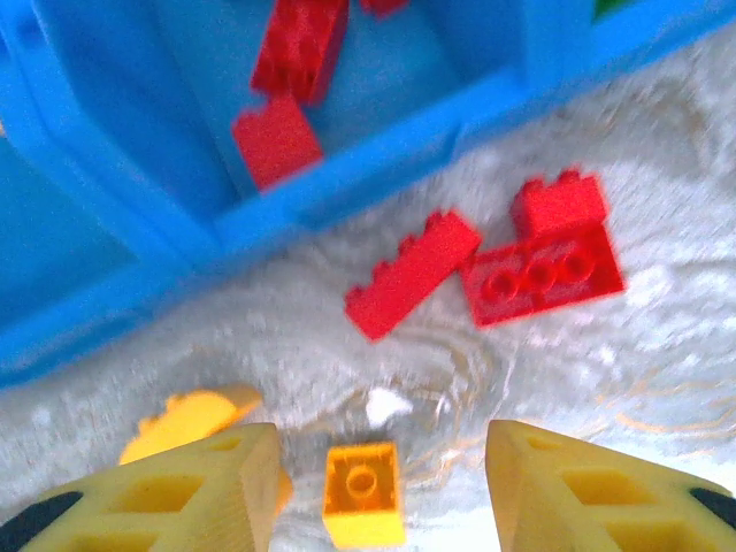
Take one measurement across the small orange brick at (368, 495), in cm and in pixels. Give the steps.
Actual size ≈ 3.2 cm
Opposite edges: (324, 500), (398, 493)
Size in the image = sqrt((398 - 324)^2 + (500 - 493)^2) = 74 px
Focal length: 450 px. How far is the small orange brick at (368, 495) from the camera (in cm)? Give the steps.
Depth = focal length * actual size / size in the image = 450 * 3.2 / 74 = 19.5 cm
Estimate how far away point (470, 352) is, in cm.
21.2
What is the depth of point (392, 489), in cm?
19.0
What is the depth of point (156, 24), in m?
0.235
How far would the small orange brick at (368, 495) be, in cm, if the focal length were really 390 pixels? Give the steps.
Depth = focal length * actual size / size in the image = 390 * 3.2 / 74 = 16.9 cm
